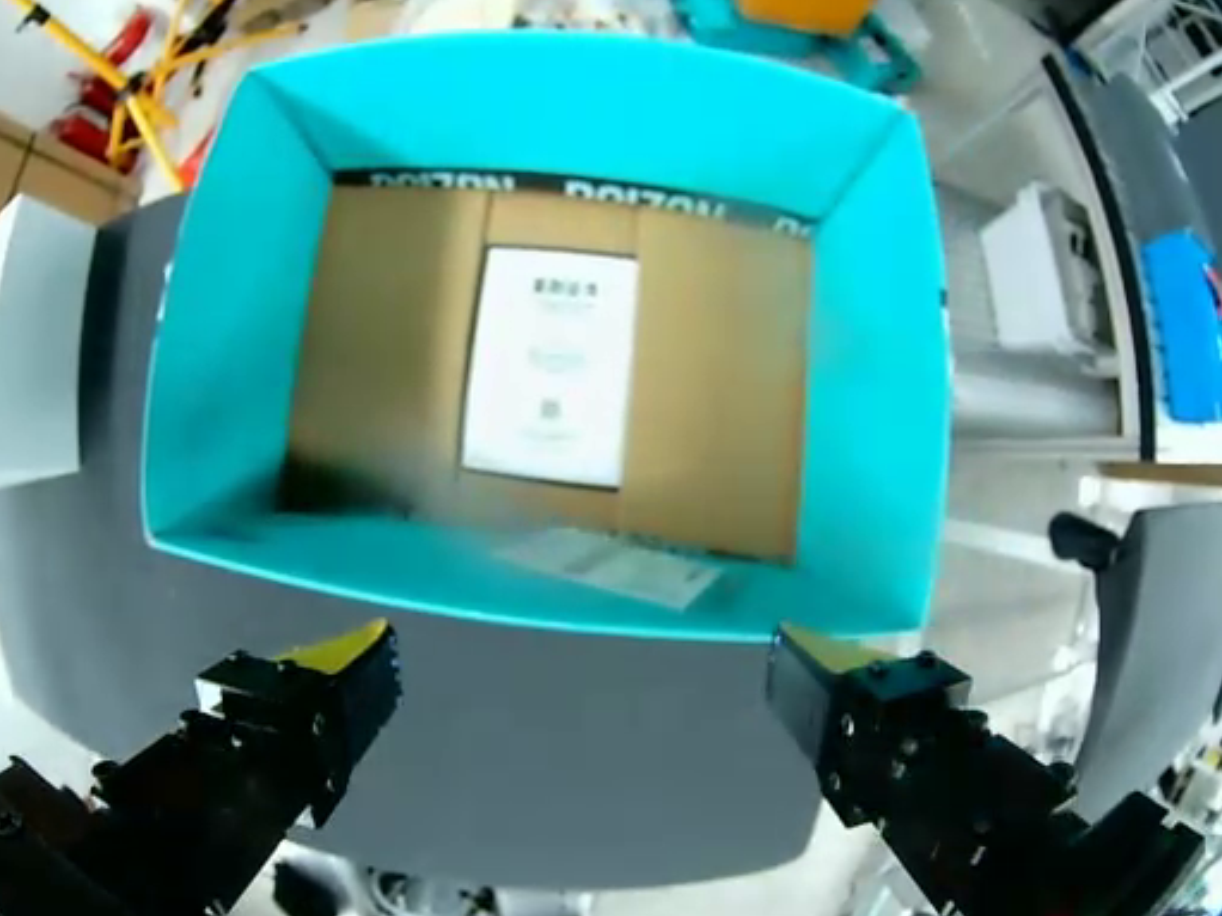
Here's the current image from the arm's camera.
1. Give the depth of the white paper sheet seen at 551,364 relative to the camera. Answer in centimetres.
34.3
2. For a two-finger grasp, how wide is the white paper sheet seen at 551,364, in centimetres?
11.2
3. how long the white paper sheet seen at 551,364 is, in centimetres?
16.4
